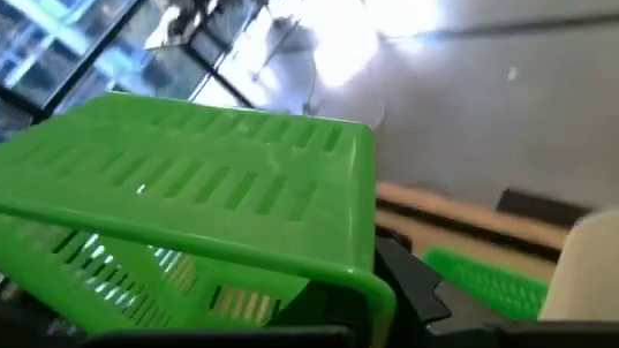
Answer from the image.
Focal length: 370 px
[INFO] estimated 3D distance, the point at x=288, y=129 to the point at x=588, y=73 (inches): 70.9
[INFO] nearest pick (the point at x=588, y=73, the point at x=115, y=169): point at x=115, y=169
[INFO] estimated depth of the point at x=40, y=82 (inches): 127.5
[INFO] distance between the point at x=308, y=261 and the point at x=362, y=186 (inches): 1.3
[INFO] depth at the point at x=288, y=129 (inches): 5.2
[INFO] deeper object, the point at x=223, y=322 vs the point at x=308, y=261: point at x=223, y=322
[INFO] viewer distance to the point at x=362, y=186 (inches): 4.1
